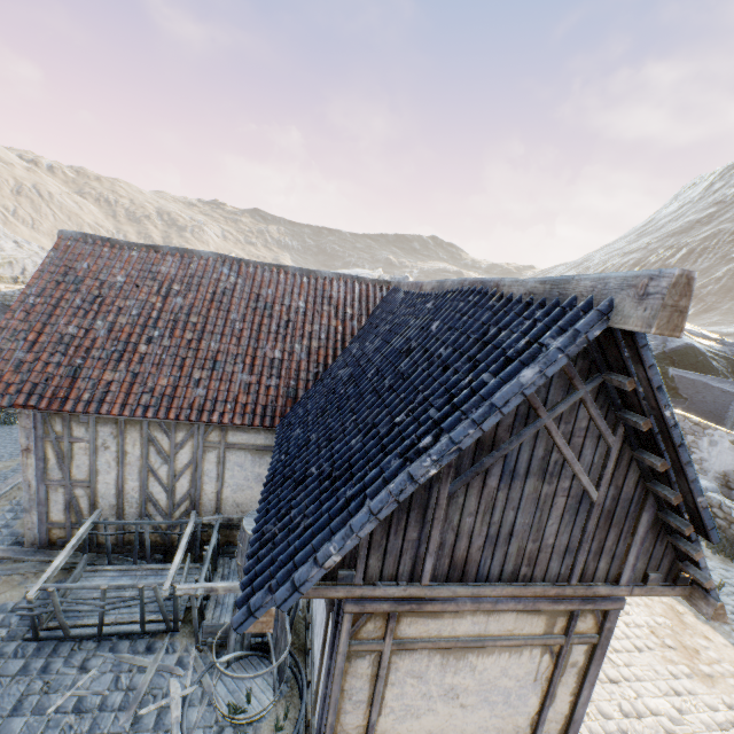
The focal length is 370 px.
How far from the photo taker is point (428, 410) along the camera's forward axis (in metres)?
3.42

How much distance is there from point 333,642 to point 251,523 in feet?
12.2

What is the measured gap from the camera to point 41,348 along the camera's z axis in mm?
6859

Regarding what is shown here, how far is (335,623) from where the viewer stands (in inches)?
140

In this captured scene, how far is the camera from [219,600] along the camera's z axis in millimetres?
6422

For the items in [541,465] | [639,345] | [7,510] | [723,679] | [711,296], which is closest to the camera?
[639,345]

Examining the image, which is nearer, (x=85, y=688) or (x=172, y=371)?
(x=85, y=688)

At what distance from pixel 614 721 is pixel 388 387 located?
6.25m

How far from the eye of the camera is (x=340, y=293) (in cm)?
916

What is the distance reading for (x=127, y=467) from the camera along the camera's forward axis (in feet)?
22.7

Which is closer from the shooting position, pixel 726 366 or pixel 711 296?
pixel 726 366

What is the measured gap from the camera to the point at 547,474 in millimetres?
3447

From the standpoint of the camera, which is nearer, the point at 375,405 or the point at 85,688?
the point at 375,405

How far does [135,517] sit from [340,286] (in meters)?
6.64

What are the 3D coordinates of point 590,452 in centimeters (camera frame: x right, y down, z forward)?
(211, 81, 346)

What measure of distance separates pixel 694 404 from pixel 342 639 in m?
18.3

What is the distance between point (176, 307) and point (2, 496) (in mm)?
5951

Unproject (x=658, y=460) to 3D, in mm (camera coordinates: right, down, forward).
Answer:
(2610, 836, 3281)

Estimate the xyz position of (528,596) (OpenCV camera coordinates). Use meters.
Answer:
(1.62, 2.31, 3.69)

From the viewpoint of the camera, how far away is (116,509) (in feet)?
23.2

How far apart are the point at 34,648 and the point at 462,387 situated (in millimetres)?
7217

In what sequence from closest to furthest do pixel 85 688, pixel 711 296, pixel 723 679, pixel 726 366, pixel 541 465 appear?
pixel 541 465 → pixel 85 688 → pixel 723 679 → pixel 726 366 → pixel 711 296

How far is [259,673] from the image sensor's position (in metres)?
4.63
